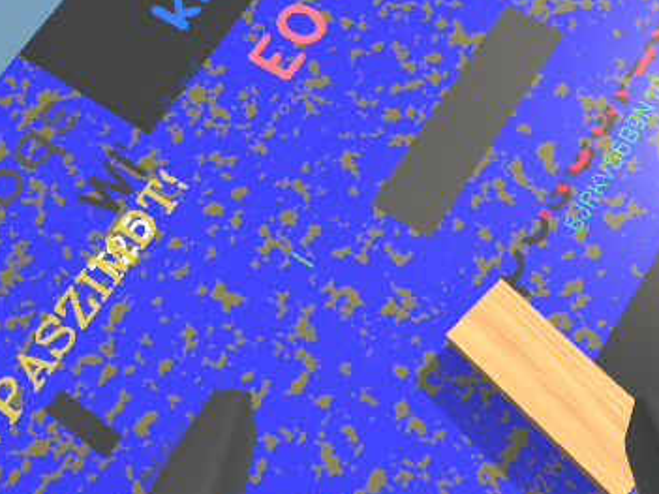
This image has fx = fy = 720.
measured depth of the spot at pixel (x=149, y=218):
25cm
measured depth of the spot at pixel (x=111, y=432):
23cm
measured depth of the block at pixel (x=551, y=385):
19cm
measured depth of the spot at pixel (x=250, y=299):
24cm
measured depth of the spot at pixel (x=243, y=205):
25cm
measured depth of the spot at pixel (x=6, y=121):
28cm
